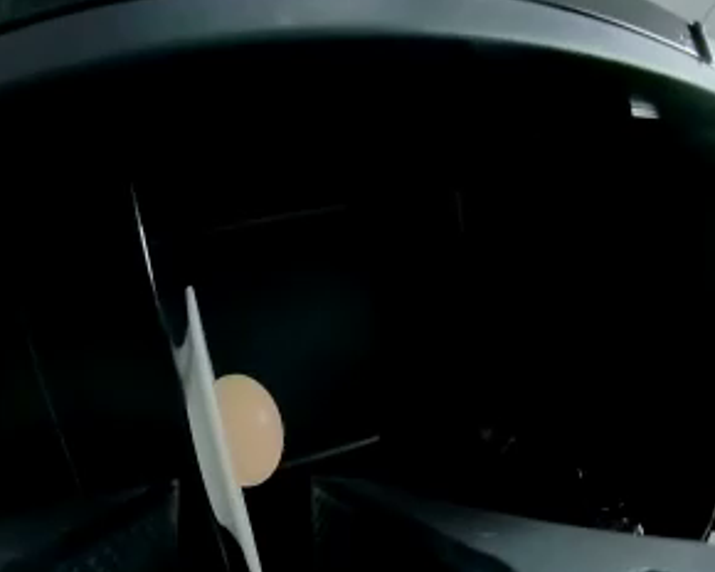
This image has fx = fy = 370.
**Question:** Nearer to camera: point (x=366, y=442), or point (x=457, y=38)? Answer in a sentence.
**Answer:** Point (x=457, y=38) is closer to the camera.

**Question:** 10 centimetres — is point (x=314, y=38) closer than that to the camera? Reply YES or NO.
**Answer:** YES

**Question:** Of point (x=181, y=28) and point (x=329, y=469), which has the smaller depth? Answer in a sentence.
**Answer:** Point (x=181, y=28) is in front.

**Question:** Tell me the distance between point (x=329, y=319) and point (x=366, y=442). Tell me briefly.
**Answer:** Close to 15.6 centimetres.

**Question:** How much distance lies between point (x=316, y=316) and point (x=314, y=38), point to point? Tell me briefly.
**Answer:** Around 32.8 centimetres.

